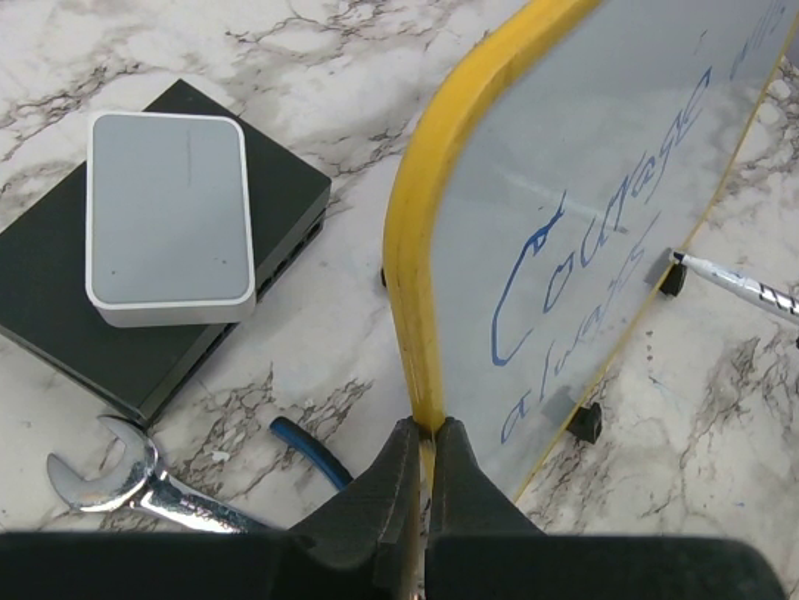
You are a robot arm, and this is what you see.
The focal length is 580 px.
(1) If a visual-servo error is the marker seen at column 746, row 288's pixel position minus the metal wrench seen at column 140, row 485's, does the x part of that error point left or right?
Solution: right
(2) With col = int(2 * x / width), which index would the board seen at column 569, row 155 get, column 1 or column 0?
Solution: column 1
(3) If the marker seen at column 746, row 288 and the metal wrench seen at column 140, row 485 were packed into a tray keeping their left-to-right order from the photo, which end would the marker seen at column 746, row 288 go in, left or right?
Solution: right
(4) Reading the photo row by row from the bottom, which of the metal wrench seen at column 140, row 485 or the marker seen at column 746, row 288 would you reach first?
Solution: the metal wrench
